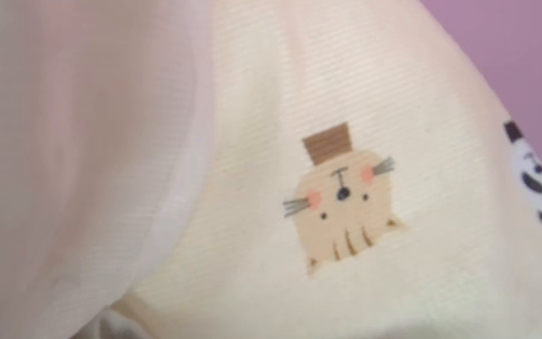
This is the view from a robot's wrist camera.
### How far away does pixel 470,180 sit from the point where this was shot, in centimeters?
Maybe 11.0 cm.

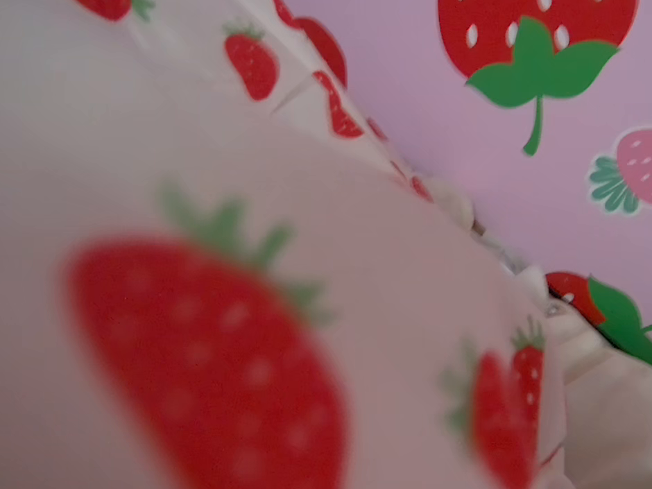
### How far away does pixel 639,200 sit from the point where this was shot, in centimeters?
Maybe 38.3 cm.

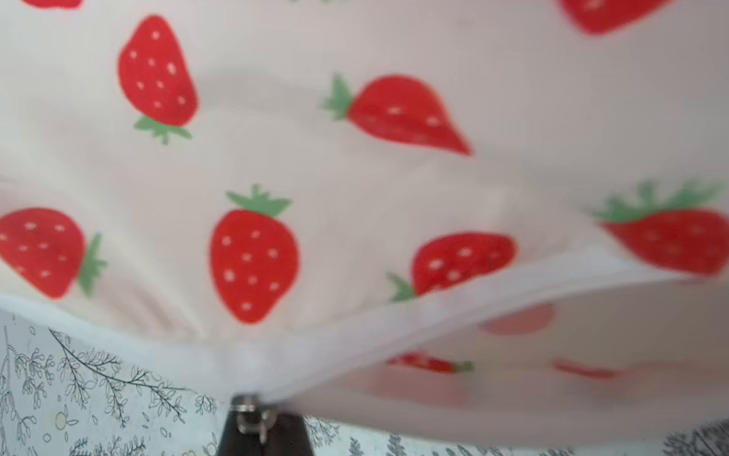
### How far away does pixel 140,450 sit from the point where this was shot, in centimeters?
Maybe 25.7 cm.

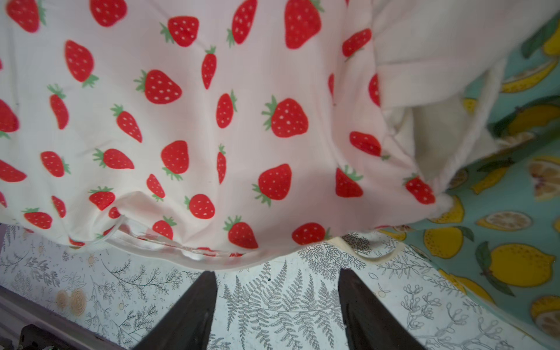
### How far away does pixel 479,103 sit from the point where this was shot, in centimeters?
Maybe 8.5 cm.

